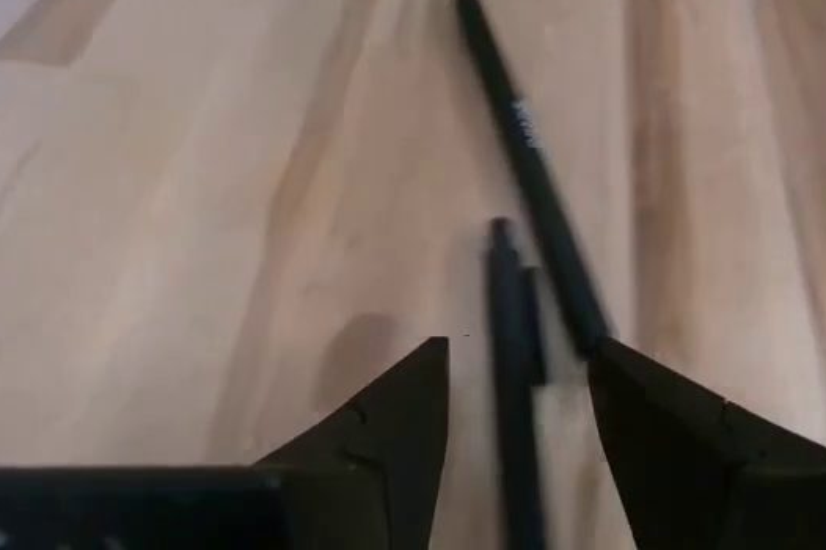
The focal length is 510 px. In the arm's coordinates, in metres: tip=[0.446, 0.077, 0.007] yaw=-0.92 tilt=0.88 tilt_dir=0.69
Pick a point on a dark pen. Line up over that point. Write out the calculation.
Dark pen: at (583, 315)
Where the gripper would land: (525, 368)
Gap right in the image ≈ 0.014 m
Gap up in the image ≈ 0.012 m
Image right, in the arm's axes = (cos(yaw), sin(yaw)) = (cos(-0.92), sin(-0.92)) = (0.606, -0.796)
Image up, in the arm's axes = (-sin(yaw), cos(yaw)) = (0.796, 0.606)
Move = gap right · image right + gap up · image up = 0.014 · (0.606, -0.796) + 0.012 · (0.796, 0.606) = (0.018, -0.004) m
Target = tip + move = (0.446, 0.077) + (0.018, -0.004) = (0.464, 0.073) m
Distance to move = √(0.018² + (-0.004)²) = 0.018 m
Lined up before the move (within 0.02 m)? 0.018 < 0.02, so yes
